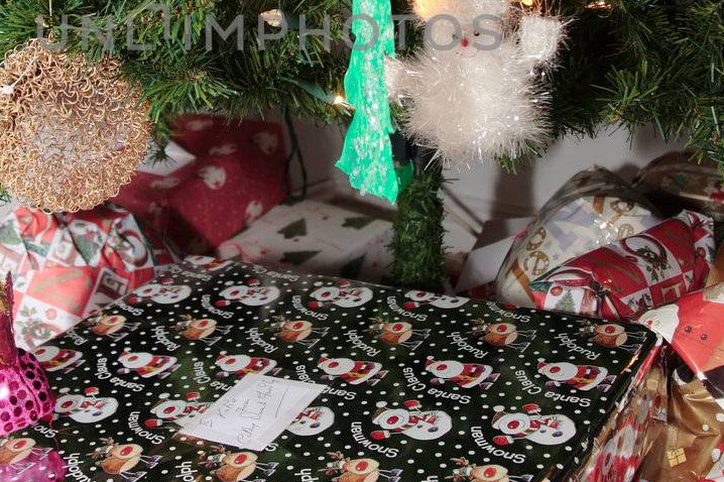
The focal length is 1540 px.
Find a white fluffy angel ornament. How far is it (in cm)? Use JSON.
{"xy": [476, 67], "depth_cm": 67.7}
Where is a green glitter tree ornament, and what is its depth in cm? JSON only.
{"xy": [372, 32], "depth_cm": 65.0}
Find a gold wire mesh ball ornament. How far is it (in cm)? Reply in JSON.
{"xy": [61, 128], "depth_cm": 70.4}
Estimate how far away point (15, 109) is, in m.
0.703
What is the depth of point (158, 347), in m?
0.754
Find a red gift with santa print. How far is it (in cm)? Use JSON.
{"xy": [71, 265], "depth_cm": 86.0}
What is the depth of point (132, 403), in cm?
70.6
